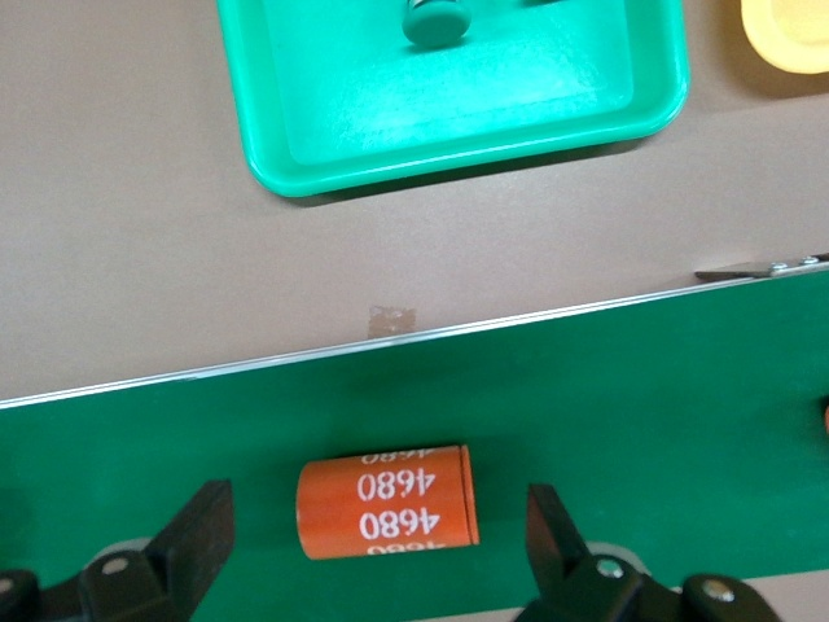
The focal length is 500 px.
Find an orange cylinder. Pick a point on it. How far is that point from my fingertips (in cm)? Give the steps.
Where the fingertips would meet: pixel (384, 495), depth ≈ 16.4 cm
Orange cylinder: pixel (387, 502), depth ≈ 22.1 cm
Forward = object depth - fingertip depth = 22.1 - 16.4 = 5.7 cm
Right of the fingertips ≈ -0.2 cm
Down from the fingertips ≈ 2.4 cm
Distance = √(forward² + right² + down²) = √(5.7² + (-0.2)² + 2.4²) = 6.2 cm
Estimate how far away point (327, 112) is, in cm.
30.8
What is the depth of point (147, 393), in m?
0.26
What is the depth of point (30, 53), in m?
0.32
